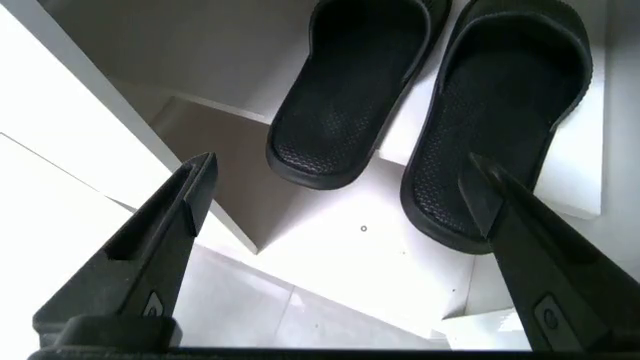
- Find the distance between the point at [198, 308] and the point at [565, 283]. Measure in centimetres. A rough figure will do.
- 59 cm
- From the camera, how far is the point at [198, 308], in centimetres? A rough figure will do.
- 56 cm
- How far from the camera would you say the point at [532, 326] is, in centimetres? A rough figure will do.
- 9 cm
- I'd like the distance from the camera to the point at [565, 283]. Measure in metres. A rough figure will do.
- 0.07 m
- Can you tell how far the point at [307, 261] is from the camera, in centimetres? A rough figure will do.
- 42 cm
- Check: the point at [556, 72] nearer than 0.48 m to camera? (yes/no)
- yes
